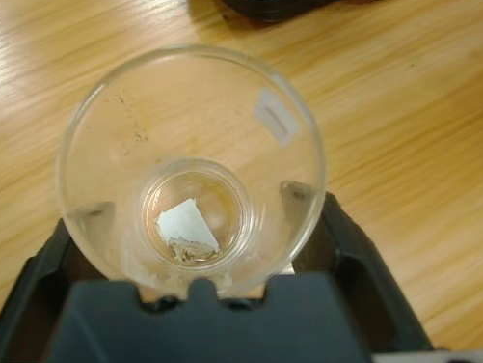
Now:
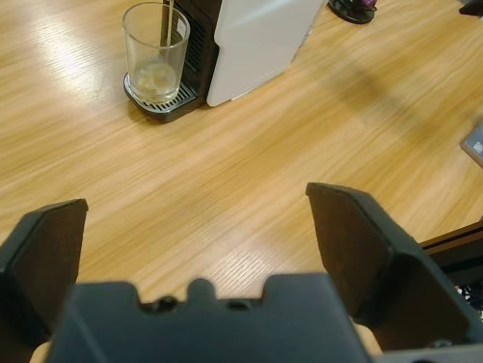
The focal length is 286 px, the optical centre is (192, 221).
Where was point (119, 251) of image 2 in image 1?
hidden
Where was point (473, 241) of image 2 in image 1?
out of view
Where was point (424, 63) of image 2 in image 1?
out of view
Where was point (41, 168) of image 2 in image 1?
out of view
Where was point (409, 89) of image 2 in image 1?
out of view
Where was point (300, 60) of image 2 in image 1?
out of view
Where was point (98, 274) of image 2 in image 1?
hidden
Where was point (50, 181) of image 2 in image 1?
[10, 140]
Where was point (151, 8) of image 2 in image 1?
out of view
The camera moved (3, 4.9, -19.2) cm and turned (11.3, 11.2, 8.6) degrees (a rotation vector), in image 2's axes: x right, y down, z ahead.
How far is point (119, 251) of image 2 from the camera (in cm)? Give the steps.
Match in image 1: hidden, so can't triangulate
Depth by eye ≈ 31.8 cm
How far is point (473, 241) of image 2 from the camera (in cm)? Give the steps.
Match in image 1: out of view, so can't triangulate
Depth by eye ≈ 24.7 cm
